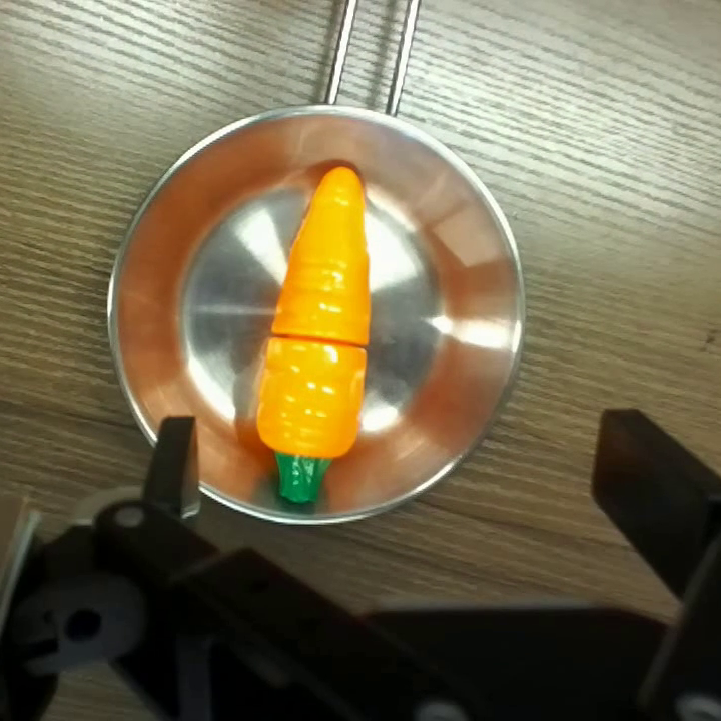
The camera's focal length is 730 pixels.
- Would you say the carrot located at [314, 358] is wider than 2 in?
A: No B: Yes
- A
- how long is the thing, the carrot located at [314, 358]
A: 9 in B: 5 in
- B
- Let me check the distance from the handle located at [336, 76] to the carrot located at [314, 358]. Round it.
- 4 in
